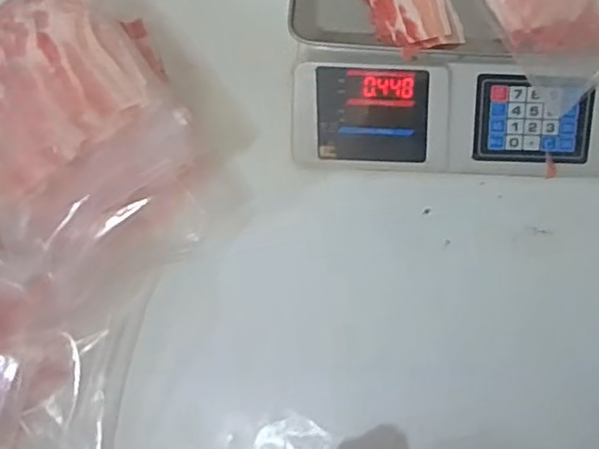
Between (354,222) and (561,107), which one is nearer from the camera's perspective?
(561,107)

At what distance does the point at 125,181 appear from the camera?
2.072 feet

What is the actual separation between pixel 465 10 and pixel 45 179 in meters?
0.413

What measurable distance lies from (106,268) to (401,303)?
0.904 ft

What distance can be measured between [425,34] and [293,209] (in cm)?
22.0

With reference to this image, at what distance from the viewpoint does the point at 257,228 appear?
665 millimetres

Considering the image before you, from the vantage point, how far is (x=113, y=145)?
62.3cm

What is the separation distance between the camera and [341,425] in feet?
2.054

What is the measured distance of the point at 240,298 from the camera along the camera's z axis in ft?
2.182

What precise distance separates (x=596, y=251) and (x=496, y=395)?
172 mm

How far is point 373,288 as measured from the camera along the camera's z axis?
64.3cm

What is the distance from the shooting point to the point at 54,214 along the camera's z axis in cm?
61.5

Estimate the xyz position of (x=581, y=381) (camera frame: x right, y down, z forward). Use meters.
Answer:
(0.269, 0.152, 0.595)

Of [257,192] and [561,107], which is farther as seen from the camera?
[257,192]

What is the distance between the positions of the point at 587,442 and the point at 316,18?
1.548ft

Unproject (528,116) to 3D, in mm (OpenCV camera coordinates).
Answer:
(229, -107, 606)

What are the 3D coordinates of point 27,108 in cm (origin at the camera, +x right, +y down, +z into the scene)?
(-24.0, -10.8, 62.8)

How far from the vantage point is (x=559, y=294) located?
612 millimetres

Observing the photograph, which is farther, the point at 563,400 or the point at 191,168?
the point at 191,168

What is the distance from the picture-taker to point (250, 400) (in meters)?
0.653

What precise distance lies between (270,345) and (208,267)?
0.098m
